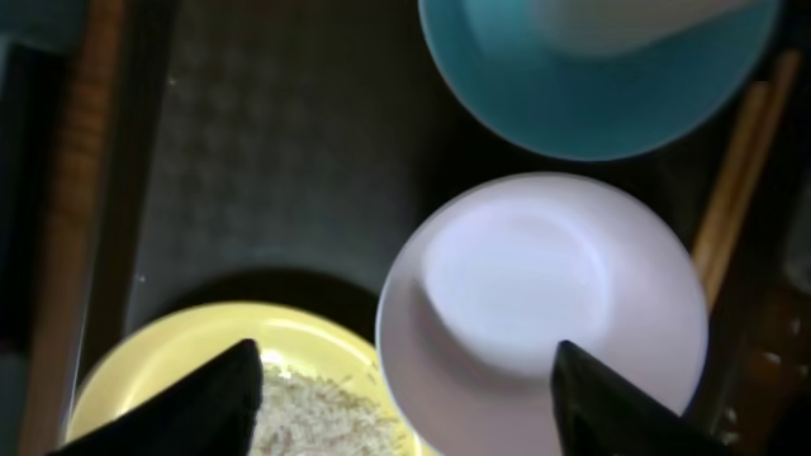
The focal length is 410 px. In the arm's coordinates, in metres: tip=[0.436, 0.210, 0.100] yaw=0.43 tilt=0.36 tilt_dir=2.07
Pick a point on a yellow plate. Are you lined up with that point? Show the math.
Yellow plate: pixel (306, 343)
Where the gripper would land: (406, 296)
Gap right in the image ~ -0.048 m
Gap up in the image ~ -0.028 m
Image right, in the arm's axes = (cos(yaw), sin(yaw)) = (cos(0.43), sin(0.43)) = (0.909, 0.417)
Image up, in the arm's axes = (-sin(yaw), cos(yaw)) = (-0.417, 0.909)
Move = gap right * image right + gap up * image up = -0.048 * (0.909, 0.417) + (-0.028) * (-0.417, 0.909) = (-0.032, -0.045) m
Goal = tip + move = (0.436, 0.210) + (-0.032, -0.045) = (0.404, 0.165) m
Distance to move = sqrt((-0.032)**2 + (-0.045)**2) = 0.055 m
Lined up (within 0.02 m)? 0.055 >= 0.02, so no
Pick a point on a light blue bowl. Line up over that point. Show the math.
Light blue bowl: pixel (581, 109)
Where the gripper would land: (406, 296)
Gap right in the image ~ 0.076 m
Gap up in the image ~ 0.081 m
Image right, in the arm's axes = (cos(yaw), sin(yaw)) = (cos(0.43), sin(0.43)) = (0.909, 0.417)
Image up, in the arm's axes = (-sin(yaw), cos(yaw)) = (-0.417, 0.909)
Move = gap right * image right + gap up * image up = 0.076 * (0.909, 0.417) + 0.081 * (-0.417, 0.909) = (0.035, 0.105) m
Goal = tip + move = (0.436, 0.210) + (0.035, 0.105) = (0.471, 0.315) m
Distance to move = sqrt(0.035**2 + 0.105**2) = 0.111 m
Lined up before the move (within 0.02 m)? 0.111 >= 0.02, so no
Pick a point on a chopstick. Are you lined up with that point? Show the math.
Chopstick: pixel (767, 95)
Where the gripper would land: (406, 296)
Gap right in the image ~ 0.159 m
Gap up in the image ~ 0.089 m
Image right, in the arm's axes = (cos(yaw), sin(yaw)) = (cos(0.43), sin(0.43)) = (0.909, 0.417)
Image up, in the arm's axes = (-sin(yaw), cos(yaw)) = (-0.417, 0.909)
Move = gap right * image right + gap up * image up = 0.159 * (0.909, 0.417) + 0.089 * (-0.417, 0.909) = (0.107, 0.147) m
Goal = tip + move = (0.436, 0.210) + (0.107, 0.147) = (0.543, 0.357) m
Distance to move = sqrt(0.107**2 + 0.147**2) = 0.182 m
Lined up (within 0.02 m)? 0.182 >= 0.02, so no
